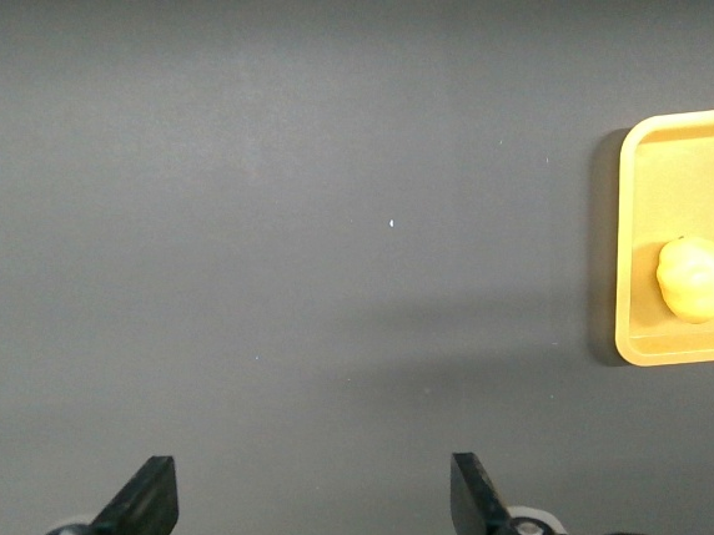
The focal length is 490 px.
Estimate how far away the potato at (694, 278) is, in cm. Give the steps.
Real size ~ 9.1 cm
Endpoints: (694, 237), (694, 323)
Size in pixels = 323 - 237 = 86 px
Distance = focal length * real size / size in pixels = 490 * 9.1 / 86 = 51.8 cm
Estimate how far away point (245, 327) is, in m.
0.562
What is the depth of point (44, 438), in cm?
59.7
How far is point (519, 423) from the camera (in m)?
0.585
